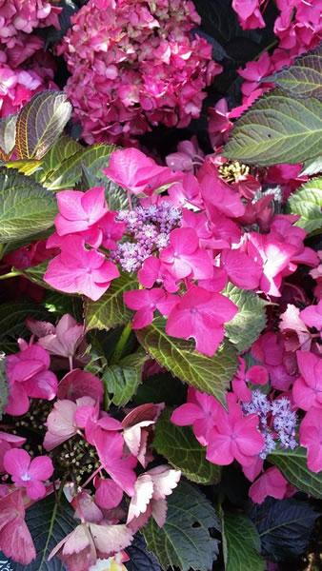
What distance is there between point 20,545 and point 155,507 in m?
0.15

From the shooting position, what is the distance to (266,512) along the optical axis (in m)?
1.12

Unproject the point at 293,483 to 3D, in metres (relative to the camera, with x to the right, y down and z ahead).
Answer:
(0.17, 0.25, 0.98)

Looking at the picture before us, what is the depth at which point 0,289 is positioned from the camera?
1092 millimetres

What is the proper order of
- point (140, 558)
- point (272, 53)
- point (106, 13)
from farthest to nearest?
point (272, 53)
point (106, 13)
point (140, 558)

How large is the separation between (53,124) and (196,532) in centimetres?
58

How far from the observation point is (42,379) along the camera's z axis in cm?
88

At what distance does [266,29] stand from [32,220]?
0.88 meters

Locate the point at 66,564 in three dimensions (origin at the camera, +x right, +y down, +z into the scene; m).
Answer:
(-0.10, 0.30, 0.83)

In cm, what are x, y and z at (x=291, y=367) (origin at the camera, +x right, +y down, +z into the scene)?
(17, 10, 99)

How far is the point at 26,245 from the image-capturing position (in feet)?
3.25

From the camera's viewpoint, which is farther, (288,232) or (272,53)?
(272,53)

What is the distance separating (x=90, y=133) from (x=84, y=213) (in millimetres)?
609

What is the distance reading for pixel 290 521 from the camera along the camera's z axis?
3.67 ft

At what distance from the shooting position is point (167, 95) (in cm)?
130

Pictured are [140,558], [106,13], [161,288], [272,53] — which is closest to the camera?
[161,288]

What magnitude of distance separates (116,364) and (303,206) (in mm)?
407

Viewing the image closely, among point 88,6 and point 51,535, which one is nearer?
point 51,535

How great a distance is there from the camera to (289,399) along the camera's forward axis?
98 centimetres

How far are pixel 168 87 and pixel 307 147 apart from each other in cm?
45

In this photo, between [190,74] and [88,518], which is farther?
[190,74]

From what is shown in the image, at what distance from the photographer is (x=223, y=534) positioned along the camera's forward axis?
3.22 ft

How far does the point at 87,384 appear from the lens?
88cm
